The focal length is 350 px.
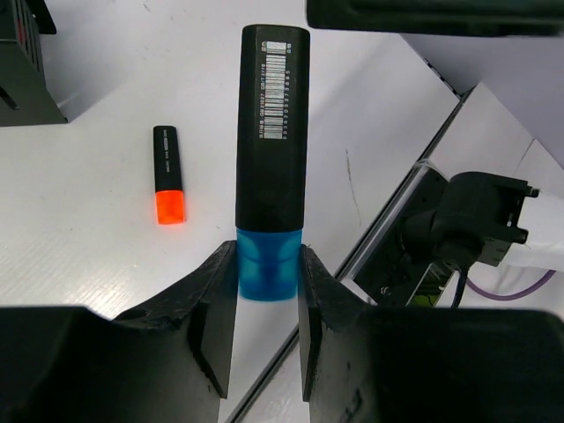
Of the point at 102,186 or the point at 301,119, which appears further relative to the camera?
the point at 102,186

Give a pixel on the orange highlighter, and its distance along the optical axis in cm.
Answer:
(168, 175), 35.2 cm

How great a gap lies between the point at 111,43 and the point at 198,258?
25.2 centimetres

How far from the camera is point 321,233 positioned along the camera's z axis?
0.41m

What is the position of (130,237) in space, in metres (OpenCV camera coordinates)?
(-0.151, 0.023, 0.343)

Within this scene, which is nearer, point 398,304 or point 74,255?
point 74,255

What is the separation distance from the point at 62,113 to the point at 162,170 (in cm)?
11.4

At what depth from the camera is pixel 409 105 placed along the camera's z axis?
0.49 meters

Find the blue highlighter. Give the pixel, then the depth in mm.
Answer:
(272, 133), 126 mm

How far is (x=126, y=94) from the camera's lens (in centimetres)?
36.8

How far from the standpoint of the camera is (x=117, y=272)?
0.33 metres

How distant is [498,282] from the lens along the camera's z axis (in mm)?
488

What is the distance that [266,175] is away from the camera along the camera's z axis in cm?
13.0

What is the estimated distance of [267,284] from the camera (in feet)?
0.47

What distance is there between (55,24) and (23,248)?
235 mm

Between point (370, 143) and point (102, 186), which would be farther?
point (370, 143)

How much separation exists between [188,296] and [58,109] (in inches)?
12.36

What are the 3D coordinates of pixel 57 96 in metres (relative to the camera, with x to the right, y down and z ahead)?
(-0.227, -0.119, 0.346)

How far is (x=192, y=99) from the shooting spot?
1.282ft
